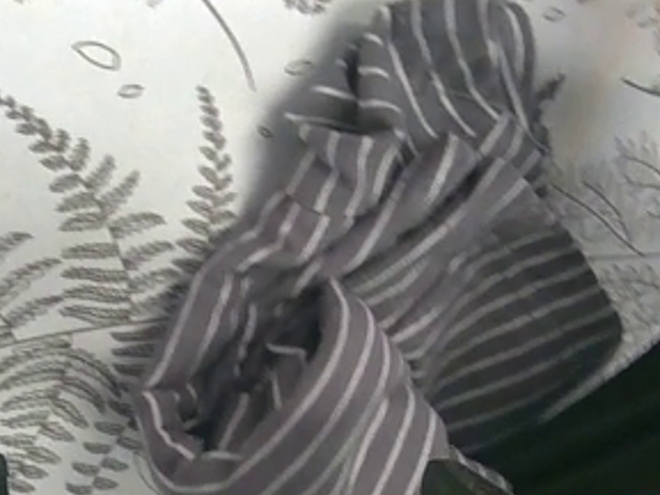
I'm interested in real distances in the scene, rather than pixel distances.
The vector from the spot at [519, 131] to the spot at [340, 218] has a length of 5cm.
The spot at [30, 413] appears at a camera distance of 18cm.
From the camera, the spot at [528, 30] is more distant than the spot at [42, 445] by 3cm.
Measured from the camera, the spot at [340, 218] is 19cm away.
